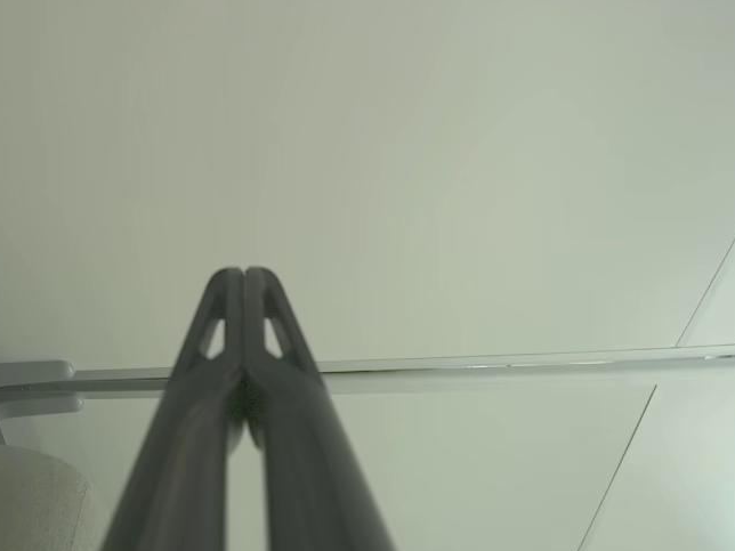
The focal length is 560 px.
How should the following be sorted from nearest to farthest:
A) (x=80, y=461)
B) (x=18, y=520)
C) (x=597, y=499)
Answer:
1. (x=18, y=520)
2. (x=80, y=461)
3. (x=597, y=499)

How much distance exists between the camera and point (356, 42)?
2.087 feet

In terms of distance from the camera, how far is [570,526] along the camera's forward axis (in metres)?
1.31

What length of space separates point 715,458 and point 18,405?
1311mm

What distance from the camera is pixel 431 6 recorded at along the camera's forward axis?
0.63 meters

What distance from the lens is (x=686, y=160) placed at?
2.657 feet

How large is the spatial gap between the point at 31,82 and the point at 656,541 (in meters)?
1.55

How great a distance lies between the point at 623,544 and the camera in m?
1.39

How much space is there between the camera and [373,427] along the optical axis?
1.03 m

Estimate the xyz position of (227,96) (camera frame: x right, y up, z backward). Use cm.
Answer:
(-16.4, 21.5, -64.1)

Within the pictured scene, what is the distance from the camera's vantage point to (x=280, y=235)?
2.541 feet

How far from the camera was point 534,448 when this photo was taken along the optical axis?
44.30 inches

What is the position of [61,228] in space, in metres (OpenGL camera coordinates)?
(-0.416, 0.063, -0.703)

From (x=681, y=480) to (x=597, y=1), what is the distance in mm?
1002

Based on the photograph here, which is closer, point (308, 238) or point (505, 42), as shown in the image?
point (505, 42)

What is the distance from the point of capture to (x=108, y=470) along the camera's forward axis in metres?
1.04

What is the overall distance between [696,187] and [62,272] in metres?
0.89

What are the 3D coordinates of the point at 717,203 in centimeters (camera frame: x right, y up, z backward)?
(48.1, 10.2, -86.3)

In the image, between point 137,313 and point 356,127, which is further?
point 137,313

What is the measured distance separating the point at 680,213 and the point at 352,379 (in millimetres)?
538

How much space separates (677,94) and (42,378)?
3.279 ft

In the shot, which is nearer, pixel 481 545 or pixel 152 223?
pixel 152 223

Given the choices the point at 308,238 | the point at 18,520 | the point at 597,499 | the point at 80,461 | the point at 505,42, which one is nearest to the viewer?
the point at 18,520
